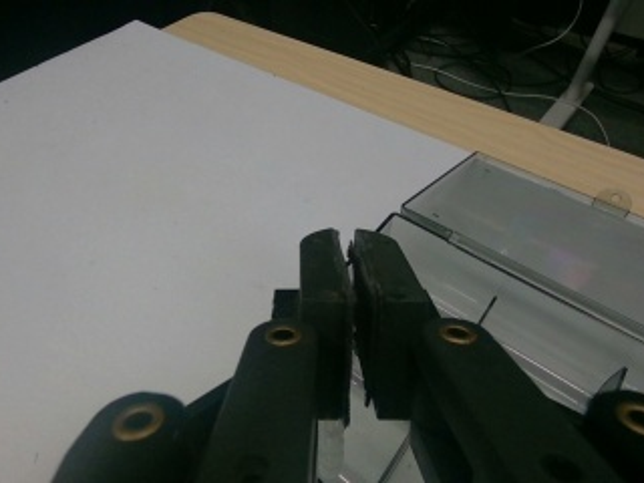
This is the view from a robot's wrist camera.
<question>In this image, which is closer: pixel column 473, row 172 or pixel column 508, row 73?</question>
<answer>pixel column 473, row 172</answer>
<question>Can you estimate how far pixel column 443, row 262 is from pixel column 508, row 73?</question>
<answer>165.0 centimetres</answer>
<question>How far back from the lens is pixel column 443, row 262?</question>
<answer>22.6 centimetres</answer>
<question>Which is nearer to us in this shot, pixel column 626, row 164 or pixel column 419, row 25?</question>
<answer>pixel column 626, row 164</answer>
<question>What is the depth value of pixel column 107, row 220?</question>
<answer>28.4 centimetres</answer>
<question>Can you tell how far pixel column 403, row 151 is from the camera?</question>
<answer>32.8 centimetres</answer>
